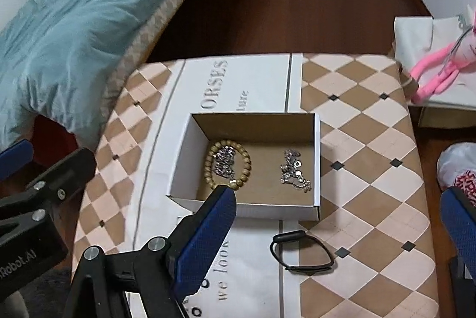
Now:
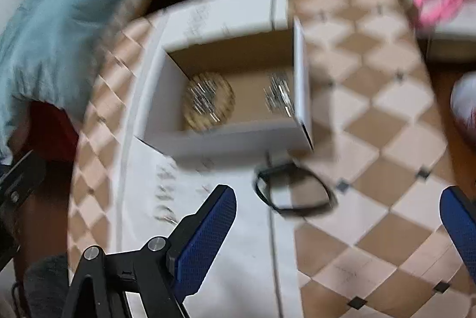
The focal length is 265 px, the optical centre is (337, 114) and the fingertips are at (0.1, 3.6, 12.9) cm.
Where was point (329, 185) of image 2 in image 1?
[332, 251]
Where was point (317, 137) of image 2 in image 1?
[323, 211]
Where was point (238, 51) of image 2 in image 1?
[258, 125]
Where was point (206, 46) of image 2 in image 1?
[229, 115]
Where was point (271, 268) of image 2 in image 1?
[279, 313]
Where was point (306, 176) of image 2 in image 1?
[313, 243]
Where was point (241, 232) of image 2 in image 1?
[254, 282]
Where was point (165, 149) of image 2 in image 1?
[189, 207]
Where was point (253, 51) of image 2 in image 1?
[273, 129]
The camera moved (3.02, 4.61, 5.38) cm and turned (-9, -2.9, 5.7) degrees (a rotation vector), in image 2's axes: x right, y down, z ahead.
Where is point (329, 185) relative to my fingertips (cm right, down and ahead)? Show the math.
Same point in image 1: (332, 251)
Lens distortion: large, but it mostly cancels out here
Without the rotation = (332, 251) rotated by (9, 2.9, -5.7) degrees = (356, 201)
Disparity in x = 356 − 329 = 27 px
Pixels from centre = 356 − 337 = 19 px
Depth = (focal length × move right − pixels from centre × move ahead) ÷ disparity = (265 × 3.02 − 19 × 5.38) ÷ 27 = (800.3 − 102.22) ÷ 27 = 698.08 ÷ 27 = 25.9 cm
Right of the camera = (x − centre x) × depth ÷ focal length = (329 − 337) × 25.9 ÷ 265 = -0.8 cm
Down from the camera = (y − centre y) × depth ÷ focal length = (185 − 114) × 25.9 ÷ 265 = 6.9 cm
From the fingertips = (right, down, depth) − fingertips = (-0.8, 6.9, 25.9) − (0.1, 3.6, 12.9) = (-0.9, 3.3, 13.0) cm
Is that point where the fingertips would close? no
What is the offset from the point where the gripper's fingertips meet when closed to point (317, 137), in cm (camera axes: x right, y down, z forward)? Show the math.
Same point in image 1: (323, 211)
Lens distortion: too large to triangulate
Estimated depth ≈ 28.2 cm
Right of the camera = (x − centre x) × depth ÷ focal length = (317 − 337) × 28.2 ÷ 265 = -2.1 cm
Down from the camera = (y − centre y) × depth ÷ focal length = (137 − 114) × 28.2 ÷ 265 = 2.4 cm
From the fingertips = (right, down, depth) − fingertips = (-2.1, 2.4, 28.2) − (0.1, 3.6, 12.9) = (-2.2, -1.2, 15.3) cm
Is that point where the fingertips would close? no
